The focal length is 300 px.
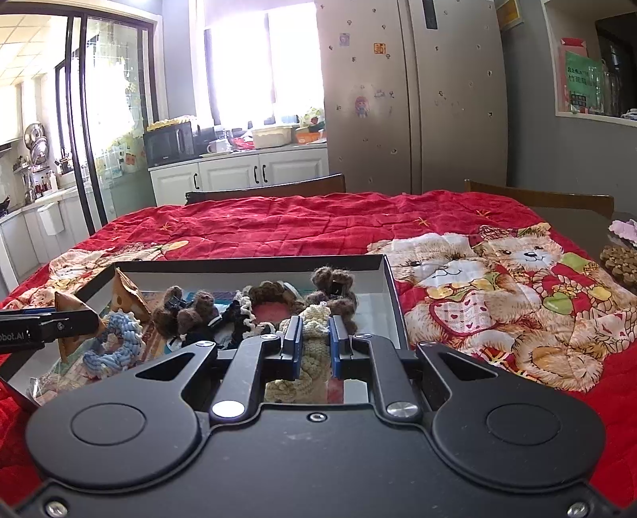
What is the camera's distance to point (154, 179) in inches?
76.02

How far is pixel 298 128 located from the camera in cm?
189.3

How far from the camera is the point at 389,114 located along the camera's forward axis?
1.231m

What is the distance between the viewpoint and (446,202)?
0.523 metres

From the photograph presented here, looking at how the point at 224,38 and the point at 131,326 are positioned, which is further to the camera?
the point at 224,38

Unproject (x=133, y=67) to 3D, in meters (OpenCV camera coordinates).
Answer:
(-1.470, -1.474, 1.697)

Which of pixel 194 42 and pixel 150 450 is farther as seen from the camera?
pixel 194 42

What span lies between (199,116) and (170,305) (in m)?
2.300

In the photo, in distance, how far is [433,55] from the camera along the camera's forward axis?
1.072m

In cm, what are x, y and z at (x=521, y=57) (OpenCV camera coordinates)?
(97.6, -92.4, 92.9)

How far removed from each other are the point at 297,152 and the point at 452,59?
103.9cm

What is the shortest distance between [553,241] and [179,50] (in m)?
2.678

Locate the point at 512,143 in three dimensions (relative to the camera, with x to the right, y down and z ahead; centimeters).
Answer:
(99.9, -54.7, 120.1)

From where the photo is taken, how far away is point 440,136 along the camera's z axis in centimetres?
122.9

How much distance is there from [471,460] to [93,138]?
222.6cm

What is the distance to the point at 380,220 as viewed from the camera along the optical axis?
460 mm

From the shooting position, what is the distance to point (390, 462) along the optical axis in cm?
4.1

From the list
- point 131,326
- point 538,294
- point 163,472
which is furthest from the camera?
point 538,294

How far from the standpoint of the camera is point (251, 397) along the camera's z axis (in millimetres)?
60

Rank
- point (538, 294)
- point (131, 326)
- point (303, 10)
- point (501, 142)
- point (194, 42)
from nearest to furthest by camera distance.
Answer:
point (131, 326) → point (538, 294) → point (501, 142) → point (303, 10) → point (194, 42)

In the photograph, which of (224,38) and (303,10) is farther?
(224,38)

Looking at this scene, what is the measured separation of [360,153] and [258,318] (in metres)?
1.227

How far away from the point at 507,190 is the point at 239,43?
2227 mm
